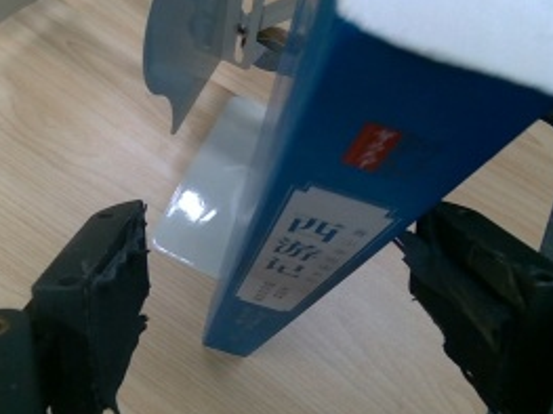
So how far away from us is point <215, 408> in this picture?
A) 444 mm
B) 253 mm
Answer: B
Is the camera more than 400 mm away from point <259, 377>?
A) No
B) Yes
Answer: A
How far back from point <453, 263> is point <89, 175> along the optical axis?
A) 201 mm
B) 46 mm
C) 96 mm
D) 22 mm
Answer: A
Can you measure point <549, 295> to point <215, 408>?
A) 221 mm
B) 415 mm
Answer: A
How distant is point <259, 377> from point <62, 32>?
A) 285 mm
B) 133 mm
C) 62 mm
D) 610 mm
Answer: A
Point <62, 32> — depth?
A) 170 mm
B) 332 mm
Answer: B
